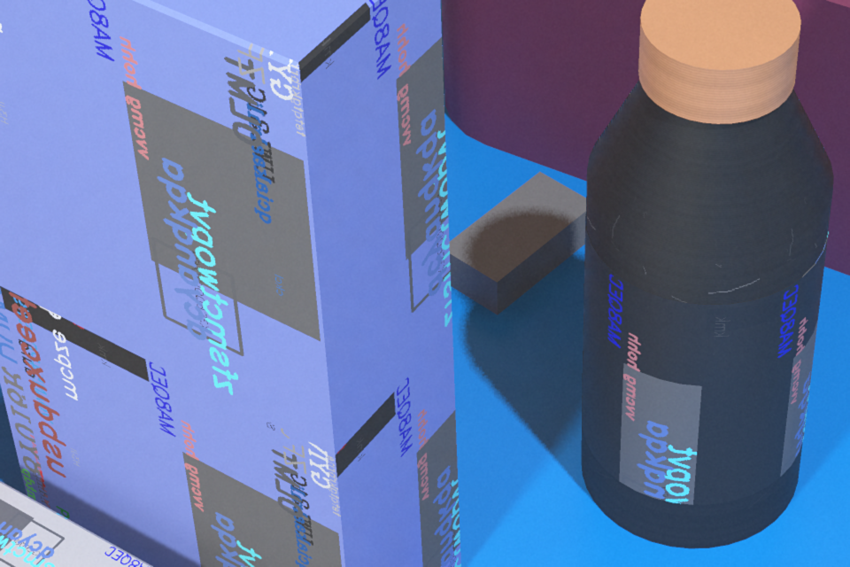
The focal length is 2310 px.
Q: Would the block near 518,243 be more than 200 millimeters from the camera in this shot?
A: yes
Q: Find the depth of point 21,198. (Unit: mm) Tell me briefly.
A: 438 millimeters from the camera.
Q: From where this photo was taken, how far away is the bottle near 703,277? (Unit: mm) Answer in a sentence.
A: It's about 450 millimeters away.
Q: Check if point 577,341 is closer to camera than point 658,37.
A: no
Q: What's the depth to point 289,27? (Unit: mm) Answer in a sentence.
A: I'd estimate 372 millimeters.
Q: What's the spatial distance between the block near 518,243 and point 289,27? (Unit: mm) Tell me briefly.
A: Straight line: 199 millimeters.
